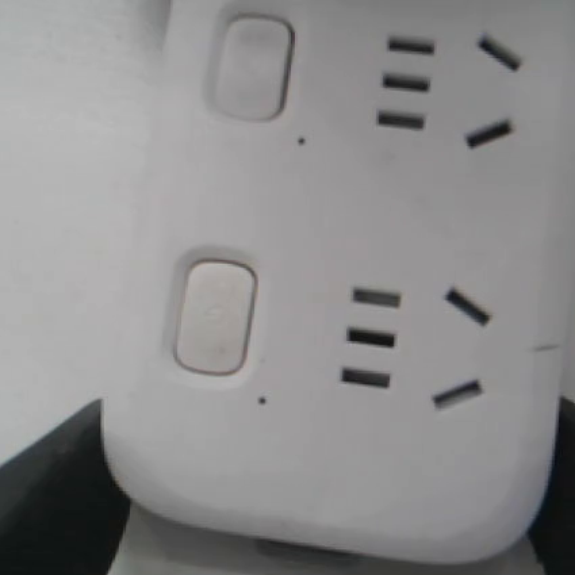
Looking at the picture, what's the actual width of the switch near (x=221, y=287) (centimetres)? A rough figure will do.
1cm

